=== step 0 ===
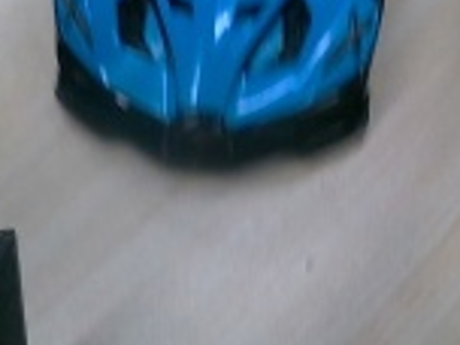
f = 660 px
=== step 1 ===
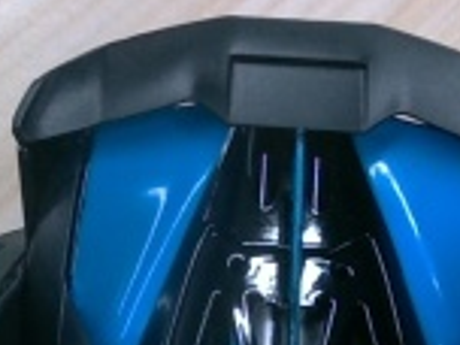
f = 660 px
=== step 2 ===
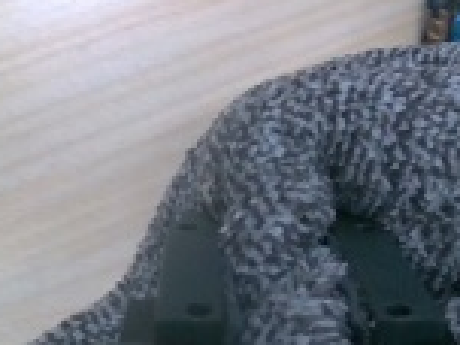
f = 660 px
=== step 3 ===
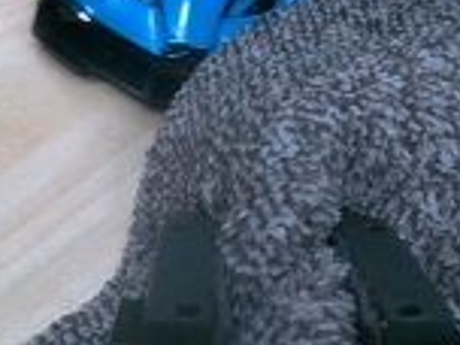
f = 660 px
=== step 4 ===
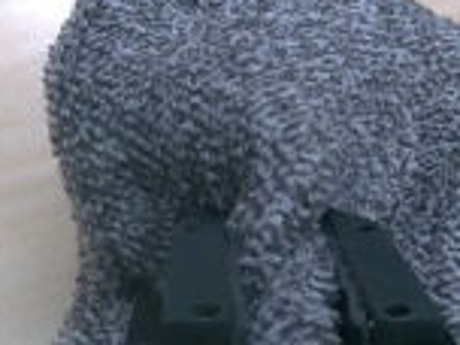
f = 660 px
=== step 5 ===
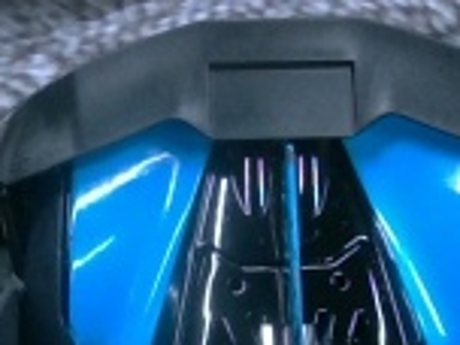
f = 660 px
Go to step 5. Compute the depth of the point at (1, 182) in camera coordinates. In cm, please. 7.5 centimetres
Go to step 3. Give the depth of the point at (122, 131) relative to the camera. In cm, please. 14.4 centimetres
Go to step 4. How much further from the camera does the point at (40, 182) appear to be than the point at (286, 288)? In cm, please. 10.1 centimetres
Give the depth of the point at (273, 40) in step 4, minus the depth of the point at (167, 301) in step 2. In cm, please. 2.6 centimetres
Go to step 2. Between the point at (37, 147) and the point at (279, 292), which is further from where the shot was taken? the point at (37, 147)
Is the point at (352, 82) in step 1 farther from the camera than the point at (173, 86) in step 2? no
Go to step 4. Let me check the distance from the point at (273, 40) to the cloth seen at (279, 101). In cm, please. 1.3 centimetres
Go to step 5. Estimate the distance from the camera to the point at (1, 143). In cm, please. 7.9 centimetres
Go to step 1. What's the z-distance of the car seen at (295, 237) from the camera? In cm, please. 7.7 centimetres
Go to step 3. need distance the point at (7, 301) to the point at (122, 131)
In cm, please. 4.5 centimetres
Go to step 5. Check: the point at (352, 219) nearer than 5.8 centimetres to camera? no
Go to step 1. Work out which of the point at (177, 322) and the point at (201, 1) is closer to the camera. the point at (177, 322)
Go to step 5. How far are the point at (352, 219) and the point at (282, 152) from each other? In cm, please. 1.1 centimetres
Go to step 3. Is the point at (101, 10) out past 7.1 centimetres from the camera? yes
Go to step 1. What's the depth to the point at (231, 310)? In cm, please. 7.5 centimetres
